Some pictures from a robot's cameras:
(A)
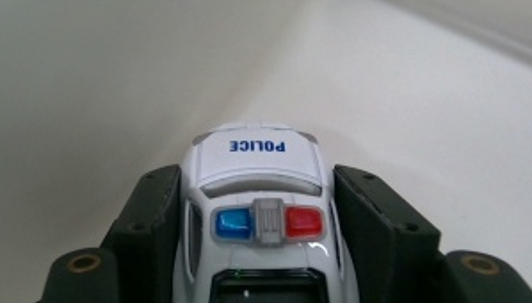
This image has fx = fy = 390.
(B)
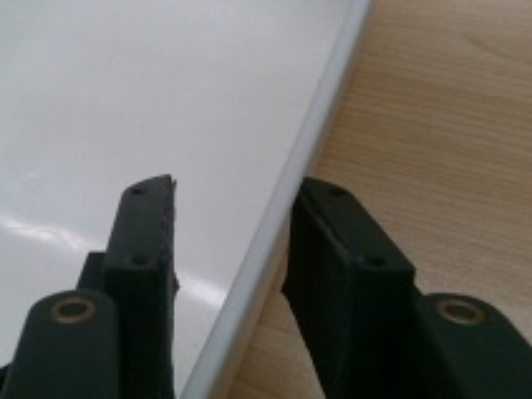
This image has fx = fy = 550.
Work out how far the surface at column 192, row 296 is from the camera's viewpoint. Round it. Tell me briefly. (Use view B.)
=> About 0.16 m from the camera.
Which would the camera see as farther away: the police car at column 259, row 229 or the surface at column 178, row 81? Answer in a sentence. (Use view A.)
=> It's the surface at column 178, row 81.
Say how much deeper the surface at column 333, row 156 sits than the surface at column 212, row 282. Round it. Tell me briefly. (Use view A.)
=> Approximately 0.06 m.
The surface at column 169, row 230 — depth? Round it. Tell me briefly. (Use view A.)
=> 0.08 m from the camera.
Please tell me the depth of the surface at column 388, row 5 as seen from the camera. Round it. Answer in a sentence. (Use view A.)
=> The depth is 0.16 m.
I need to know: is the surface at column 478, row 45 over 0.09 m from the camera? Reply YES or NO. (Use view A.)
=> YES
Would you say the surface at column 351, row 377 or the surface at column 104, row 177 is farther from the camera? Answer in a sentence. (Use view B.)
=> The more distant is the surface at column 104, row 177.
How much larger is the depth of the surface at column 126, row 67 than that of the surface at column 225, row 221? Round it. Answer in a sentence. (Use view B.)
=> The gap is 0.03 m.
